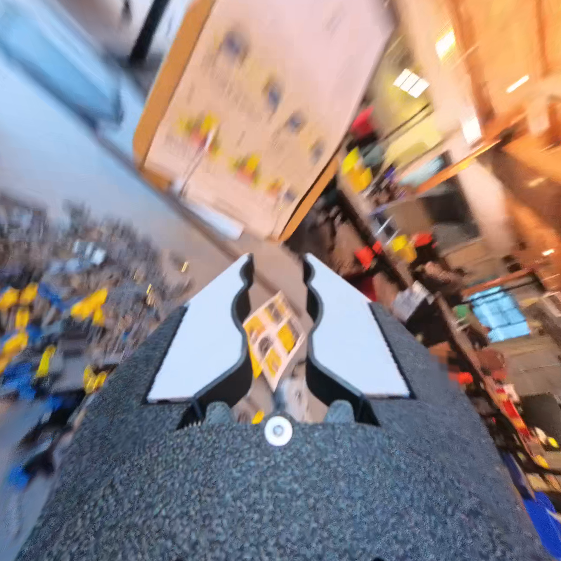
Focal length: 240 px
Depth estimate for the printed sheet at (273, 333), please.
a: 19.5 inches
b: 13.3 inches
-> a: 19.5 inches
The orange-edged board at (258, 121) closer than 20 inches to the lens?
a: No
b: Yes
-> b: Yes
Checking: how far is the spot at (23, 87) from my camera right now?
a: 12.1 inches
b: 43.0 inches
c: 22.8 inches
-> a: 12.1 inches
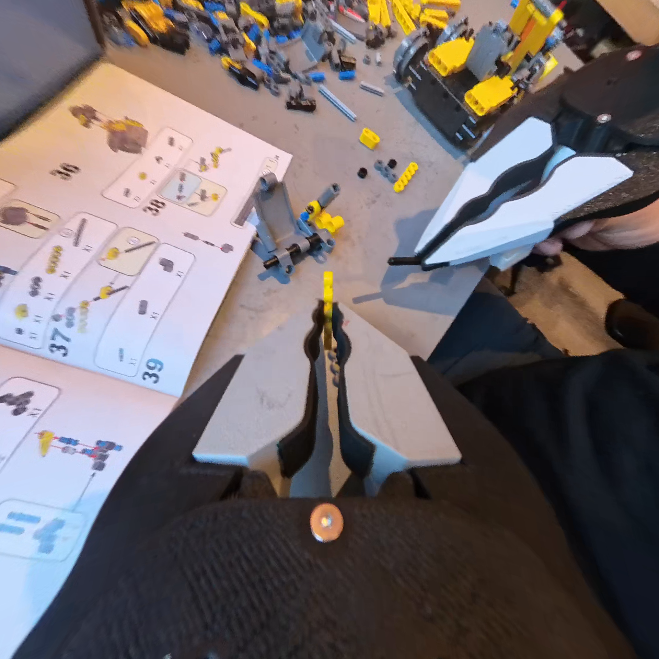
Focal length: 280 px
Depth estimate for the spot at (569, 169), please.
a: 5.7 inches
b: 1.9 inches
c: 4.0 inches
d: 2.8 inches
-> a: 5.7 inches
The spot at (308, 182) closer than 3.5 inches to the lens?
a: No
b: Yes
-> a: No
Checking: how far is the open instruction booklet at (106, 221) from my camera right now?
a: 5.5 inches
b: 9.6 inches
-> a: 5.5 inches
